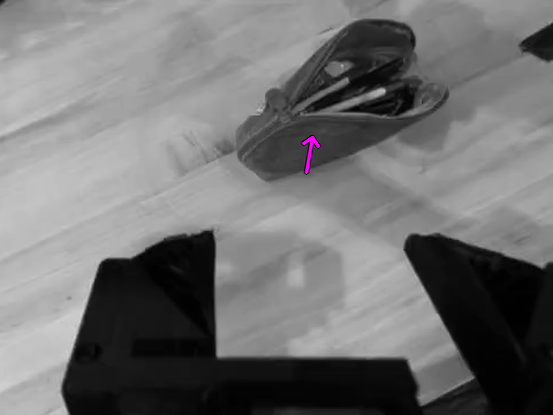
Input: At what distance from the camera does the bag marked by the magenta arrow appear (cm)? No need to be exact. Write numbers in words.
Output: forty-four centimetres
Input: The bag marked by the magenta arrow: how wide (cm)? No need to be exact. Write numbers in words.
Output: eleven centimetres
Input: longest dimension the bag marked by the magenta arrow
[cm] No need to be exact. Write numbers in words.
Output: twenty-four centimetres
